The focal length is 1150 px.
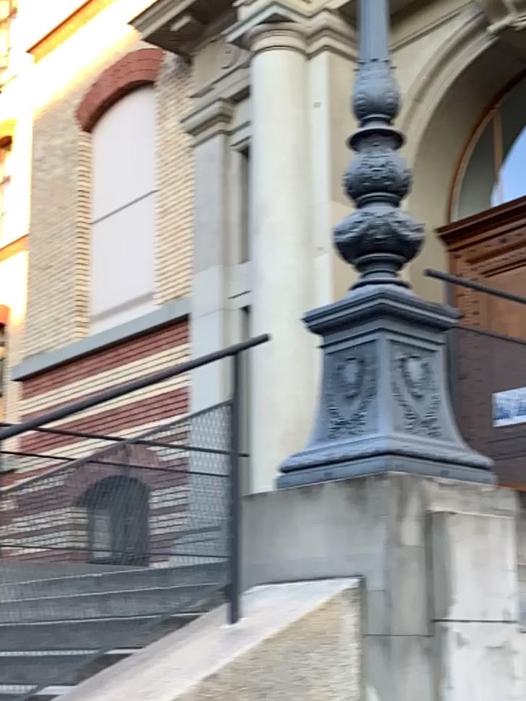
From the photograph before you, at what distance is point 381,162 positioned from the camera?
16.0 ft

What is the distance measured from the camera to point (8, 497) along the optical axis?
351cm

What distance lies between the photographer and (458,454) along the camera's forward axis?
4.42 metres

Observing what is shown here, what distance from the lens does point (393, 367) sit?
4.47 metres

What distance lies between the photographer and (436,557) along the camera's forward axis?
400 cm

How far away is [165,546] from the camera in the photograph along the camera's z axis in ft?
12.9

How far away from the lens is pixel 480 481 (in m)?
4.29

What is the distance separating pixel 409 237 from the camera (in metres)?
4.78

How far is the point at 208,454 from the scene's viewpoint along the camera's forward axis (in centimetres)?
415
